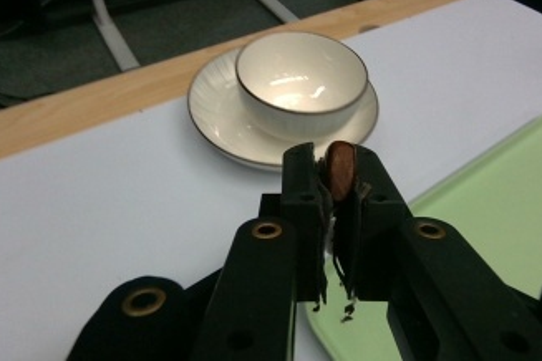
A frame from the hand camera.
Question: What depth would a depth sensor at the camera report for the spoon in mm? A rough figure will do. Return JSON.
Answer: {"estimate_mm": 92}

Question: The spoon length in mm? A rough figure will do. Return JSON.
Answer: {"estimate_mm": 16}

